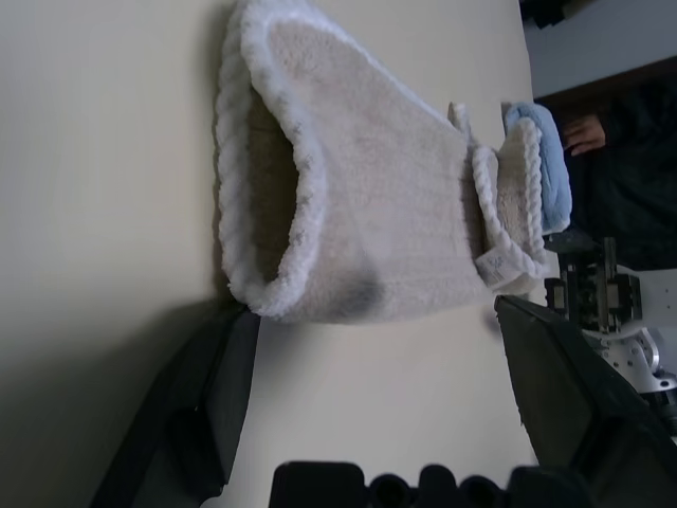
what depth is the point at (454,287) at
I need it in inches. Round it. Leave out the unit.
7
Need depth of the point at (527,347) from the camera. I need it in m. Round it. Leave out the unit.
0.10
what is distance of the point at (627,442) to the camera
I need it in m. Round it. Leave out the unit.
0.07
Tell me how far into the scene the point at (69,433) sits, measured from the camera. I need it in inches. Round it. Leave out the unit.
3
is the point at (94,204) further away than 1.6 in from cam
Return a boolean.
True
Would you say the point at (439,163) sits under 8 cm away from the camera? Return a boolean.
False
